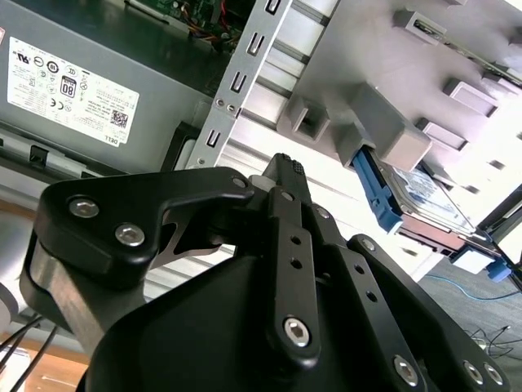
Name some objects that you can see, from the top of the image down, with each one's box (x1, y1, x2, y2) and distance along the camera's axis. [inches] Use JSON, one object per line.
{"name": "metal computer case", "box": [0, 0, 290, 172], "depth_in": 7.7}
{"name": "blue drive bracket", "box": [352, 150, 403, 234], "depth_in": 10.6}
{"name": "silver hard drive", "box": [377, 163, 476, 236], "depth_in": 11.1}

